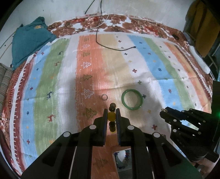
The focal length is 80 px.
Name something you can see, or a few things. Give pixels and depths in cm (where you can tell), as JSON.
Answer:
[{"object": "red-brown patterned blanket", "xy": [137, 23], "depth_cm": 58.0}, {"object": "striped cloth", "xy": [88, 58], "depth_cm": 34.2}, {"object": "crumpled teal cloth", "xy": [29, 40]}, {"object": "thin black cable", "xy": [114, 49]}]

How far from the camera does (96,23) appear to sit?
51.6cm

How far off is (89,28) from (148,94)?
594 millimetres

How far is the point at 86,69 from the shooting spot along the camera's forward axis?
0.31 m

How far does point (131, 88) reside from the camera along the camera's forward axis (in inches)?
11.54

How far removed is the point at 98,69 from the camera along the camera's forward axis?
31.8 cm

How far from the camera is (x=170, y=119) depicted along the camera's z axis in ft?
0.44

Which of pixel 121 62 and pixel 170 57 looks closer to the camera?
pixel 121 62

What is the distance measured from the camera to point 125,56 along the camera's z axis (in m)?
0.37

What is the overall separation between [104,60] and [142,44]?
0.947 ft

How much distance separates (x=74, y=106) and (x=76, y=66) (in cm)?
16.9

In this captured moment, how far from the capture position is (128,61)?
1.155 feet

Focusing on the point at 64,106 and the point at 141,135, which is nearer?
the point at 141,135

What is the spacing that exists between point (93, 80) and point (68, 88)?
0.09 meters

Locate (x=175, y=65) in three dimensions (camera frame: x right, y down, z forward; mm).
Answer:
(407, -165, 406)

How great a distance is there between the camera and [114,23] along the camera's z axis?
1.781ft

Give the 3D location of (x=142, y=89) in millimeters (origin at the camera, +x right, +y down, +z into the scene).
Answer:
(113, -7, 296)

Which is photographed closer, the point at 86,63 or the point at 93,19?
the point at 86,63
